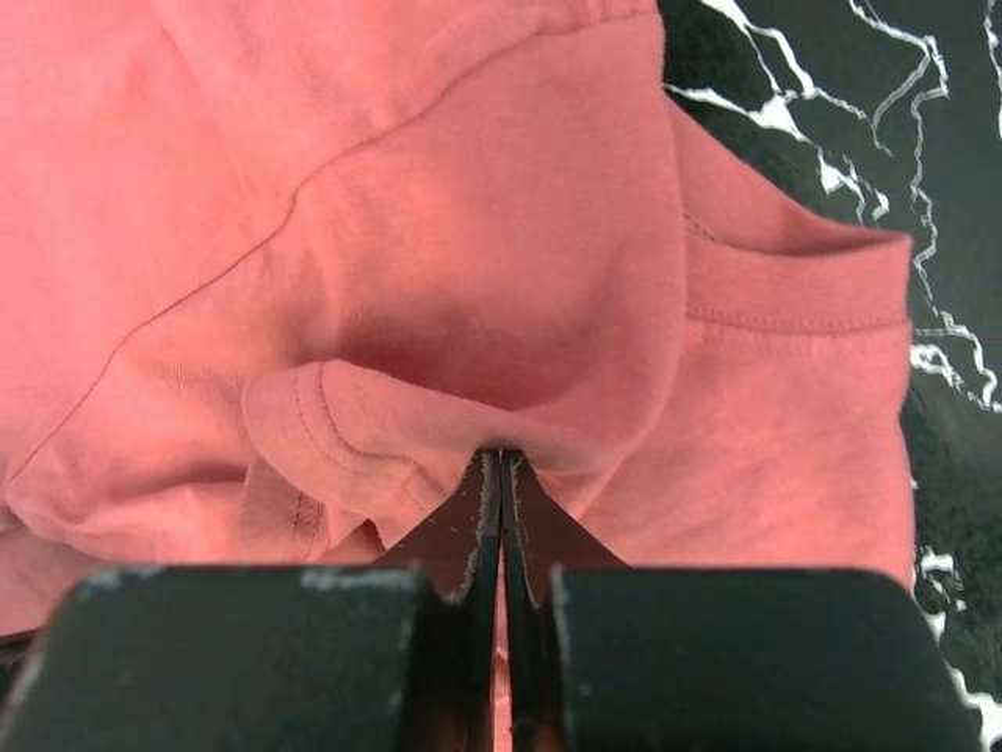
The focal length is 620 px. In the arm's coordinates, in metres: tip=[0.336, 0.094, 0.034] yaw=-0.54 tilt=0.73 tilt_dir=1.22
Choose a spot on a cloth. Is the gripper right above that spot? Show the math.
Cloth: at (332, 249)
Spot straight below the gripper: (507, 451)
Offset right in the picture ≈ -0.043 m
Offset up in the picture ≈ 0.051 m
Picture right, in the arm's axes = (cos(yaw), sin(yaw)) = (cos(-0.54), sin(-0.54)) = (0.858, -0.514)
Picture up, in the arm's axes = (-sin(yaw), cos(yaw)) = (0.514, 0.858)
Move = offset right × picture right + offset up × picture up = -0.043 × (0.858, -0.514) + 0.051 × (0.514, 0.858) = (-0.011, 0.066) m
New position = tip + move = (0.336, 0.094) + (-0.011, 0.066) = (0.325, 0.160) m
Distance to move = √((-0.011)² + 0.066²) = 0.067 m
Lined up (within 0.02 m)? 0.067 ≥ 0.02, so no
